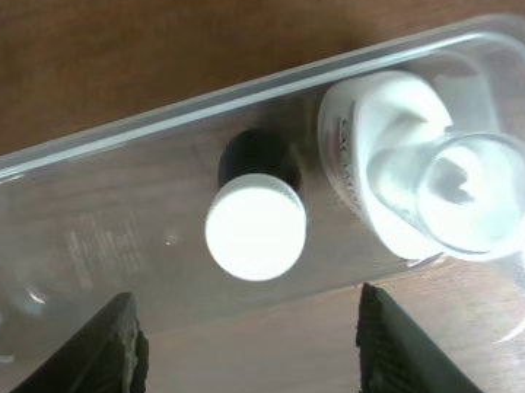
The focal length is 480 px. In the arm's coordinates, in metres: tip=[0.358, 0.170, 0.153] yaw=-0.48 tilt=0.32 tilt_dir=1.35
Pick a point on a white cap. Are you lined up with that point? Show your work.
White cap: at (257, 221)
Spot straight below the gripper: (244, 232)
Offset right in the picture ≈ 0.004 m
Offset up in the picture ≈ 0.003 m
Picture right, in the arm's axes = (cos(yaw), sin(yaw)) = (cos(-0.48), sin(-0.48)) = (0.887, -0.462)
Picture up, in the arm's axes = (-sin(yaw), cos(yaw)) = (0.462, 0.887)
Move = offset right · picture right + offset up · picture up = 0.004 · (0.887, -0.462) + 0.003 · (0.462, 0.887) = (0.005, 0.001) m
Goal = tip + move = (0.358, 0.170) + (0.005, 0.001) = (0.363, 0.171) m
Length of the move = √(0.005² + 0.001²) = 0.005 m
Lined up (within 0.02 m)? 0.005 < 0.02, so yes
